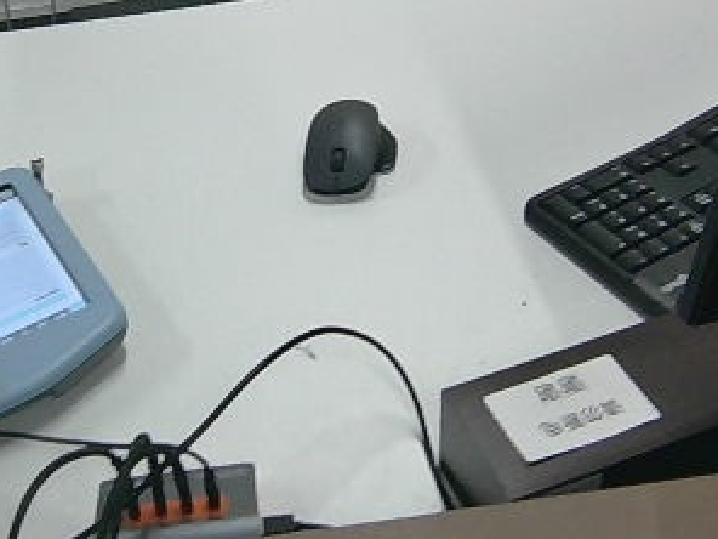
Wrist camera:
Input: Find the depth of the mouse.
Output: roughly 87.7 centimetres
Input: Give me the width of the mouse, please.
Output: roughly 7.5 centimetres
